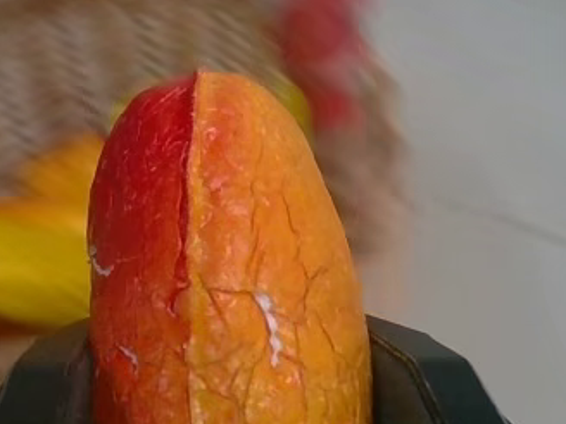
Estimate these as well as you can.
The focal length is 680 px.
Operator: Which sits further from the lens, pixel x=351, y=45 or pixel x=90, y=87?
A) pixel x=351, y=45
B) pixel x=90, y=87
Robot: B) pixel x=90, y=87
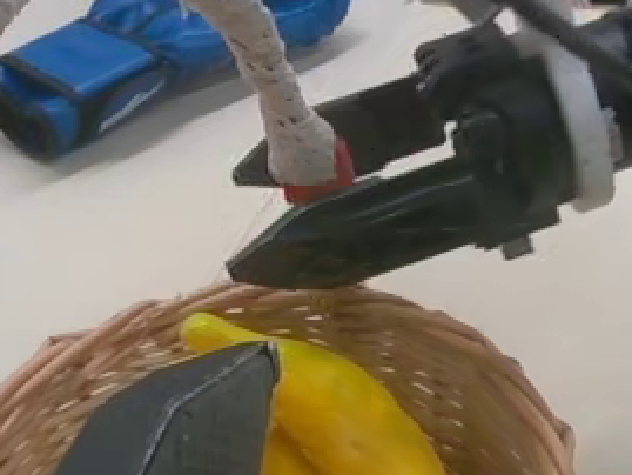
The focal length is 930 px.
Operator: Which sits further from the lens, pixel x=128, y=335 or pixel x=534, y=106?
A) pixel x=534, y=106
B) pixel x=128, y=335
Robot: B) pixel x=128, y=335
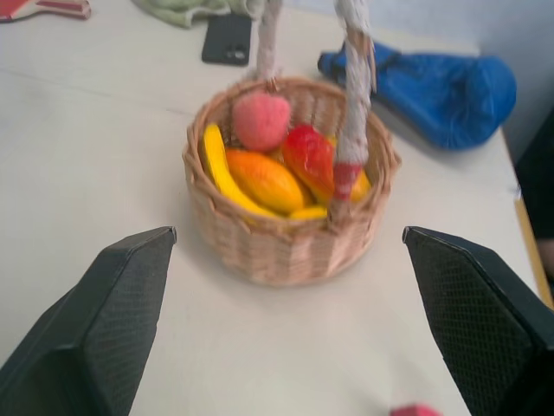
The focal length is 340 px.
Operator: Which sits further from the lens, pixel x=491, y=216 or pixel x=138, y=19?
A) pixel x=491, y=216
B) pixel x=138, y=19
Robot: B) pixel x=138, y=19
